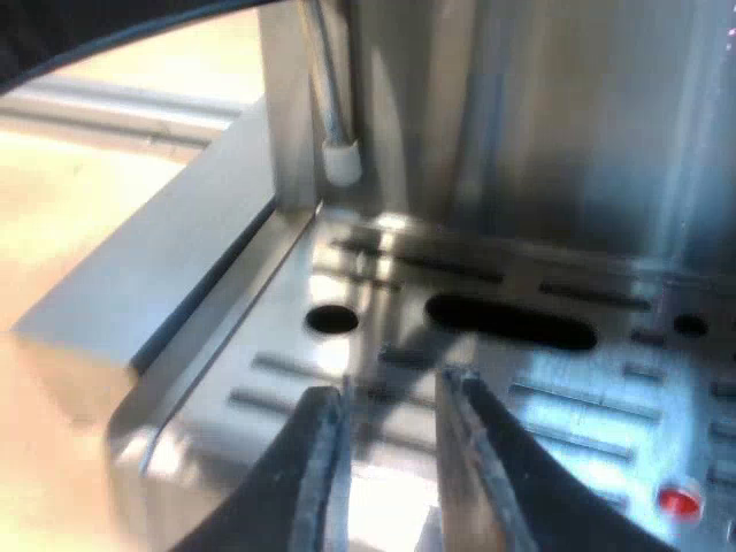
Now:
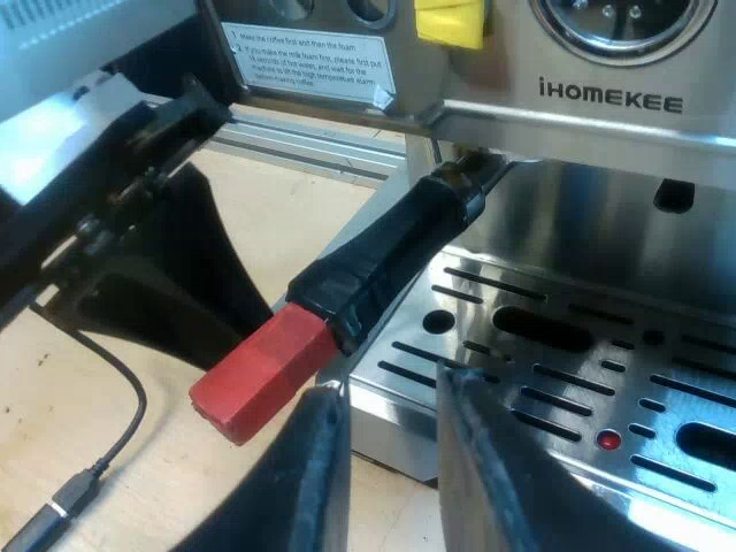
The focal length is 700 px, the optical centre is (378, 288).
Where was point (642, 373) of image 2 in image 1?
[693, 384]
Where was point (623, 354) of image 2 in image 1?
[654, 357]
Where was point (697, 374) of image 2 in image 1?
out of view
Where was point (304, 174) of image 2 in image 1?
[96, 148]
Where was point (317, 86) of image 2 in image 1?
out of view
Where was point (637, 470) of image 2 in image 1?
out of view
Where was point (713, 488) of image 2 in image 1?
out of view
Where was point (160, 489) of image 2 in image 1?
out of view
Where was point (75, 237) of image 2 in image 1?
out of view
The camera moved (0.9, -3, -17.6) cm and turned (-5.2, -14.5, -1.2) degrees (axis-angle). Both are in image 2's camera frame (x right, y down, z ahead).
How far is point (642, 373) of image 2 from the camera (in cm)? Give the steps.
Same point in image 1: (693, 384)
Lens distortion: small
Corrected for the turn = (693, 384) rotated by (5.2, 14.5, 1.2) degrees = (933, 340)
Disparity in x = 933 − 642 = 291 px
Pixels from centre = 933 − 378 = 555 px
Depth = (focal length × move right − pixels from centre × move ahead) ÷ disparity = (700 × 0.9 − 555 × (-17.6)) ÷ 291 = (630 − (-9768)) ÷ 291 = 10398 ÷ 291 = 35.7 cm
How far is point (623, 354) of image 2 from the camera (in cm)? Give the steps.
Same point in image 1: (654, 357)
Lens distortion: small
Corrected for the turn = (654, 357) rotated by (5.2, 14.5, 1.2) degrees = (883, 307)
Disparity in x = 883 − 623 = 260 px
Pixels from centre = 883 − 378 = 505 px
Depth = (focal length × move right − pixels from centre × move ahead) ÷ disparity = (700 × 0.9 − 505 × (-17.6)) ÷ 260 = (630 − (-8888)) ÷ 260 = 9518 ÷ 260 = 36.6 cm
